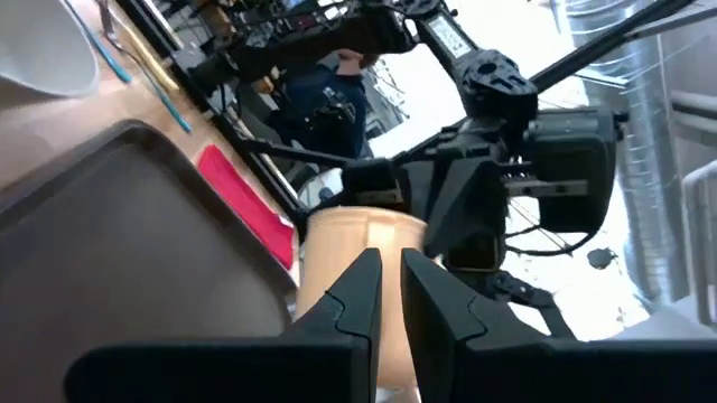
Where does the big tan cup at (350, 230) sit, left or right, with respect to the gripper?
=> Left, judging by the image.
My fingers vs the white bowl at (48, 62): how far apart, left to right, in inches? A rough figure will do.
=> 11 in left.
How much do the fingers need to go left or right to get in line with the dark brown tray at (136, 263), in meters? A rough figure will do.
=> It comes to 0.21 m left.
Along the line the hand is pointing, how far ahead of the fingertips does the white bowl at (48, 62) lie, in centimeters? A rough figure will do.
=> Roughly 24 cm.
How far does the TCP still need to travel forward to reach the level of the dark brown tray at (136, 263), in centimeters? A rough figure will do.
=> 19 cm in the pointing direction.
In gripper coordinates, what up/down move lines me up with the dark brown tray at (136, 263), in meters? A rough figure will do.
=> Shift 0.10 m down.
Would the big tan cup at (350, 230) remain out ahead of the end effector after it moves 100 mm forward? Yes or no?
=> No
